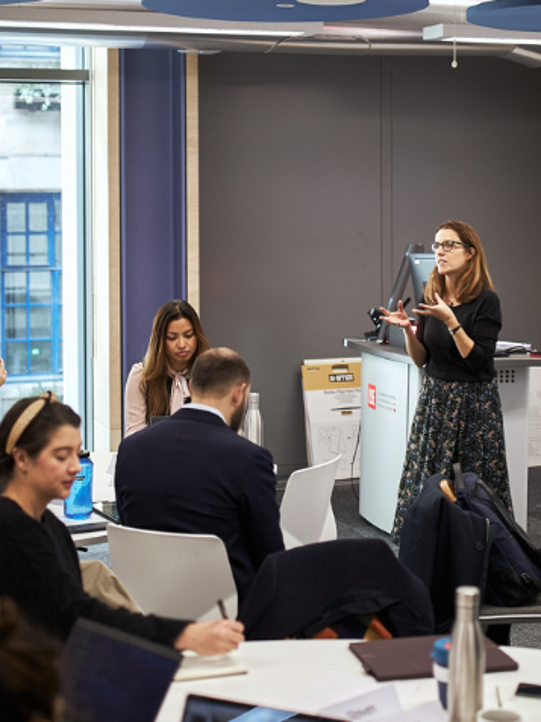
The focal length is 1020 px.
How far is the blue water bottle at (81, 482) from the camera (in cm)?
338.9
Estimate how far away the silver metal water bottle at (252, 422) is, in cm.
431.6
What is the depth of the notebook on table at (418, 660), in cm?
208.0
